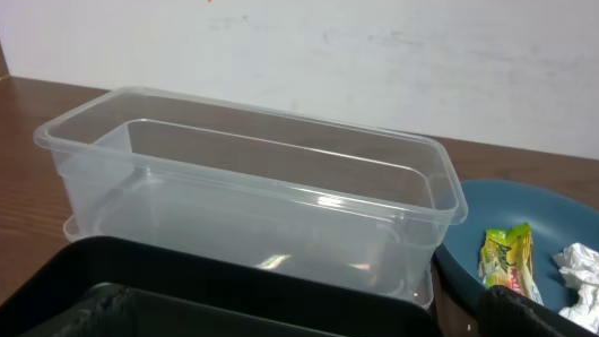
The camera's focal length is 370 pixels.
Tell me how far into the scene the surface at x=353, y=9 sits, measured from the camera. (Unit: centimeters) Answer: 52.4
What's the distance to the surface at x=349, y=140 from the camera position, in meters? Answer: 0.364
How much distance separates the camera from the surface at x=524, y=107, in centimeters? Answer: 56.9
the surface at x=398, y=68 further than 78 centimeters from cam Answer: no
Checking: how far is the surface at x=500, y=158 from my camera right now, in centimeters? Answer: 56.0
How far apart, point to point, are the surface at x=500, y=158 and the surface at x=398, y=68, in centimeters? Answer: 21.1
